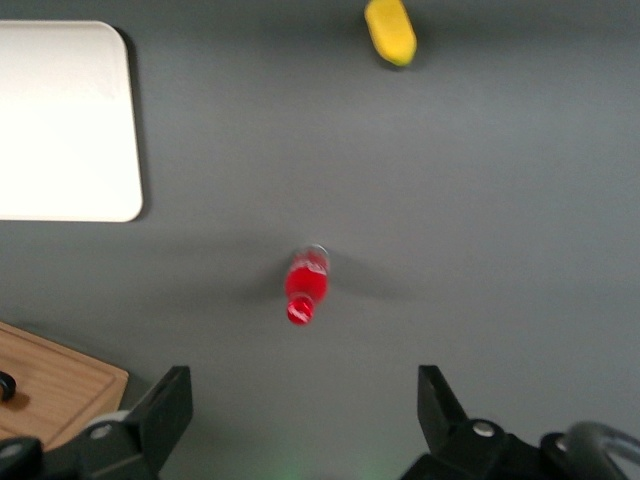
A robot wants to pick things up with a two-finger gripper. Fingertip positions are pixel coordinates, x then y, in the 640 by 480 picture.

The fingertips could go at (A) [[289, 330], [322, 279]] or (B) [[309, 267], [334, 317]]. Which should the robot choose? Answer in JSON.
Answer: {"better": "A", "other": "slips"}

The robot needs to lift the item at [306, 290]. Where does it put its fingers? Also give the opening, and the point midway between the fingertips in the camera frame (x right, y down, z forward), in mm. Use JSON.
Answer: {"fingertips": [[274, 313], [331, 292]], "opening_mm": 69, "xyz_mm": [-24, 69, 425]}

